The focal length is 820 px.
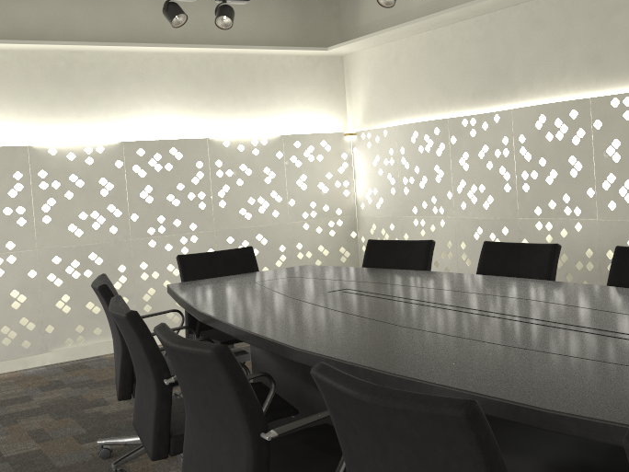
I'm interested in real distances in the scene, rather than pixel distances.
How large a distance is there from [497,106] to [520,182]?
1.75 ft

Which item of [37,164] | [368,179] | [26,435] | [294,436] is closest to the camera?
[294,436]

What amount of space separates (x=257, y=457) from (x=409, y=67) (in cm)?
426

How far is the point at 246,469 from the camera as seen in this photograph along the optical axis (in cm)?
186

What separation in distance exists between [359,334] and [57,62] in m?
3.81

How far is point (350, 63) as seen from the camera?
6.33 metres

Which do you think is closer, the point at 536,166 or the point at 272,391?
the point at 272,391

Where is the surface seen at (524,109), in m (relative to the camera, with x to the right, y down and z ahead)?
(1.22, -0.73, 4.65)

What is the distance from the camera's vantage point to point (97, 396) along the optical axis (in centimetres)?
448

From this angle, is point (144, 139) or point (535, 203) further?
point (144, 139)

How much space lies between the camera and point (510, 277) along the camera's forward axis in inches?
124

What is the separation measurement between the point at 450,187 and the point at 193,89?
77.0 inches

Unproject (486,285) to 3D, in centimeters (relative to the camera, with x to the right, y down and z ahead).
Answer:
(64, 18, 299)

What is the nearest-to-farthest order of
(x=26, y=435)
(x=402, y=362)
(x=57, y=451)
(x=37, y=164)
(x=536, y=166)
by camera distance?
1. (x=402, y=362)
2. (x=57, y=451)
3. (x=26, y=435)
4. (x=536, y=166)
5. (x=37, y=164)

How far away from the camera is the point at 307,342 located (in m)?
2.24

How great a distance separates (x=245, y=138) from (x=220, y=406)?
13.6 feet

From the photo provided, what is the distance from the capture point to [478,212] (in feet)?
16.7

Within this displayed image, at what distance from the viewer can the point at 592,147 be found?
426 cm

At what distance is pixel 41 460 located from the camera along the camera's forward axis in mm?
3502

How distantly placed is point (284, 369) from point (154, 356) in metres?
0.74

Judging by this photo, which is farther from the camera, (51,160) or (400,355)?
(51,160)

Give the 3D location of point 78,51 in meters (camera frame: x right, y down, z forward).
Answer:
(-1.55, -1.21, 5.41)

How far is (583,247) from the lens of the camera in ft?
14.5
